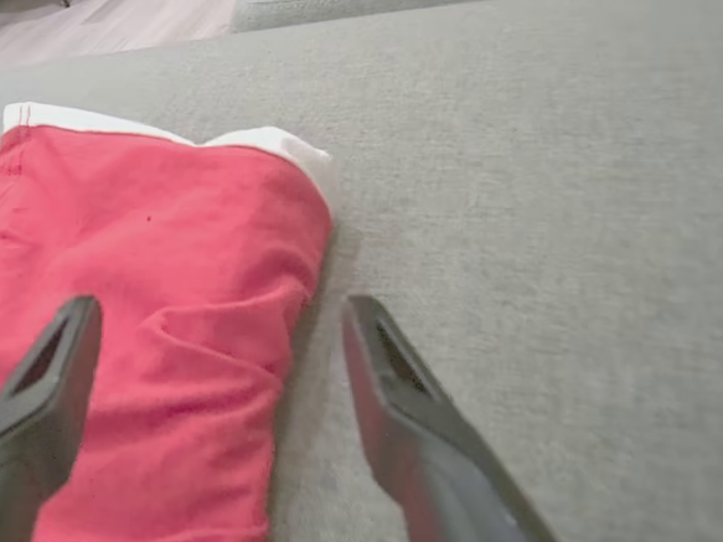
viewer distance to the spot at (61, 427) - 75mm
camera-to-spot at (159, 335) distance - 154mm
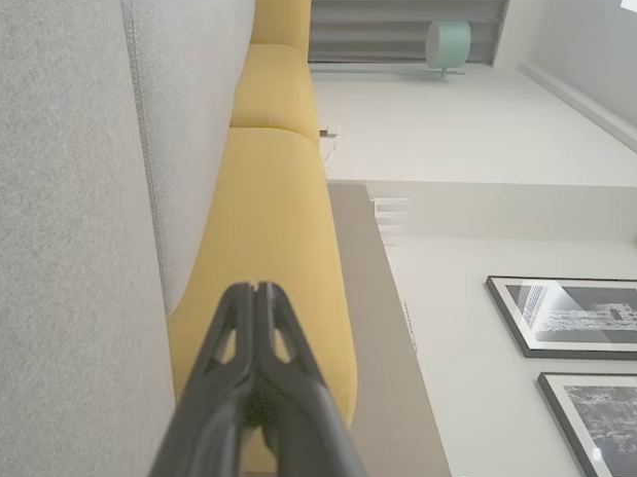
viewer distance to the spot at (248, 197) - 1315mm
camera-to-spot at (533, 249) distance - 2294mm
